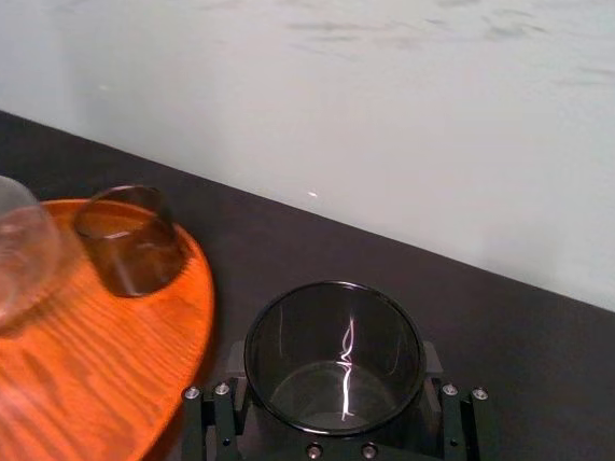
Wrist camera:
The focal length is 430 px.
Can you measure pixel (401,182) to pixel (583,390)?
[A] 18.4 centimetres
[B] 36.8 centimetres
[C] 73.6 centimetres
[A]
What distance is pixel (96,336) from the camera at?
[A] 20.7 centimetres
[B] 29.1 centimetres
[B]
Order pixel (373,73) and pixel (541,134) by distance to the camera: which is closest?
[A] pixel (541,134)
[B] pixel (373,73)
[A]
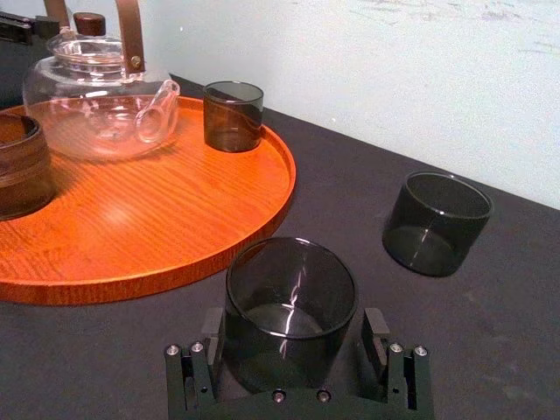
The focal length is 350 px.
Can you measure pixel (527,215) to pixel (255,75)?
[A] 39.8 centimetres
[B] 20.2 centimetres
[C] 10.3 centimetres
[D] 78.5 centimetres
[A]
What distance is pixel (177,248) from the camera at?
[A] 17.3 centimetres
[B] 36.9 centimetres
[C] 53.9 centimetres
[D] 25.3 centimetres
[D]
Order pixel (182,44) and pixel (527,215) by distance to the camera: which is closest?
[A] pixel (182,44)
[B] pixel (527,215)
[B]
